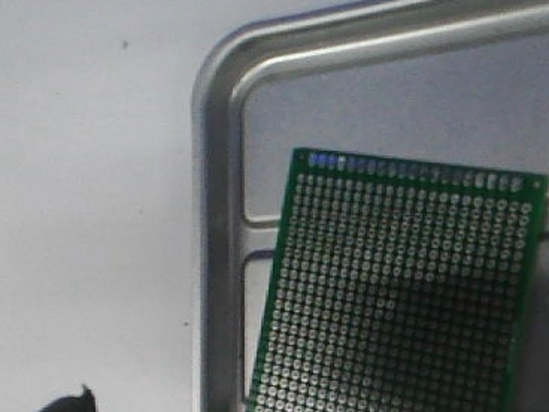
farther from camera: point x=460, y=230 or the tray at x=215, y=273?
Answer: tray at x=215, y=273
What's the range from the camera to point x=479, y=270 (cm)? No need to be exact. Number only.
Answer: 15
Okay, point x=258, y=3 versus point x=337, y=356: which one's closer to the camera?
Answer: point x=337, y=356
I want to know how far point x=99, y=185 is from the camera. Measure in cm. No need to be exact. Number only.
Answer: 21
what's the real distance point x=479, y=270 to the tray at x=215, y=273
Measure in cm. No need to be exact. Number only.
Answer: 7
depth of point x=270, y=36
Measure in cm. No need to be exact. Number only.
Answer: 18
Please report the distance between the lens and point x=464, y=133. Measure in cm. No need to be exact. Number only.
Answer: 16
